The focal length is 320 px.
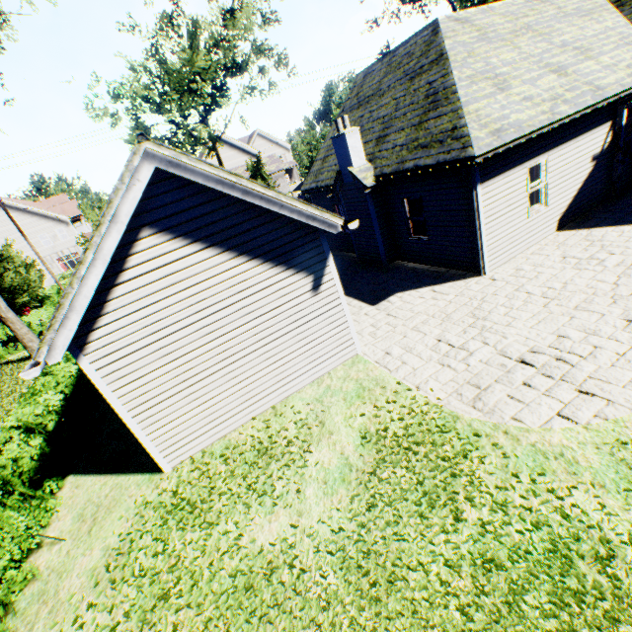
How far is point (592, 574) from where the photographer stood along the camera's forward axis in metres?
3.31

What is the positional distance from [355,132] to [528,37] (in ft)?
24.6

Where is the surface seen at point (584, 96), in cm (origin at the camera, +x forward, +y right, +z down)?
(970, 823, -674)

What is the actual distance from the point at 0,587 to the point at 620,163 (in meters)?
19.9

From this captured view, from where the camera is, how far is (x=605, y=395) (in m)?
5.04

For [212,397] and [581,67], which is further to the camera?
[581,67]

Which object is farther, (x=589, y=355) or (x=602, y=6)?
(x=602, y=6)

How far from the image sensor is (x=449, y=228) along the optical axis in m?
10.1

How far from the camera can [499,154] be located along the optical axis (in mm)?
8070

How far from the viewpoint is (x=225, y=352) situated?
6.62 meters

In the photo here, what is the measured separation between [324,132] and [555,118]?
58795 millimetres

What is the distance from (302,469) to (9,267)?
1043 inches

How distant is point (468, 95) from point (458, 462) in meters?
10.3

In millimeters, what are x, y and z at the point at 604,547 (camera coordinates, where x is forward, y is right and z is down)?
(3457, 3160, 2533)

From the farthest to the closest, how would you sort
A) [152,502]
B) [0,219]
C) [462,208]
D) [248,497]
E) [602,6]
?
[0,219], [602,6], [462,208], [152,502], [248,497]

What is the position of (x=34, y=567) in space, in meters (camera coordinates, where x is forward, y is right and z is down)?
(5.41, -4.82, 4.30)

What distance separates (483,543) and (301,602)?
236 centimetres

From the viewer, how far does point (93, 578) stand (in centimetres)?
514

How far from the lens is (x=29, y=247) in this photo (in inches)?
1593

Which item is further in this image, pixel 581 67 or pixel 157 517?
pixel 581 67

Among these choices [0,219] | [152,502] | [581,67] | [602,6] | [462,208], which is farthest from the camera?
[0,219]

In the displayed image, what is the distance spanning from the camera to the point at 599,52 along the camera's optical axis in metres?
11.3

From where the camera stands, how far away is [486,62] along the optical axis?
10570mm
